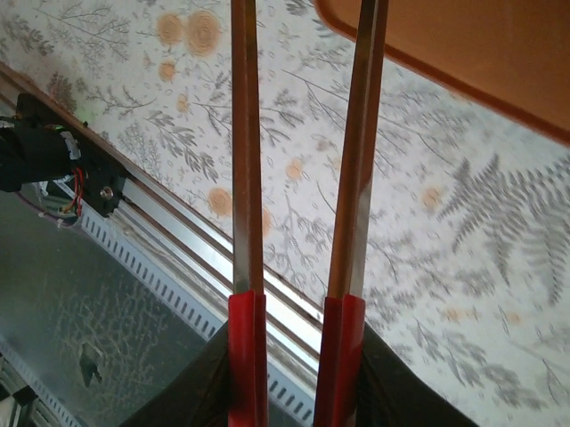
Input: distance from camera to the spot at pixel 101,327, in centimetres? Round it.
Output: 48 centimetres
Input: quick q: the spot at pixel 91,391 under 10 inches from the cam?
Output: nope
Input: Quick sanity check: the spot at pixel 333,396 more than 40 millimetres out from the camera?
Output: yep
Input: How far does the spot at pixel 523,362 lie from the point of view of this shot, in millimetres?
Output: 258 millimetres
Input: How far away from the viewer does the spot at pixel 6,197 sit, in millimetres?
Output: 526 millimetres
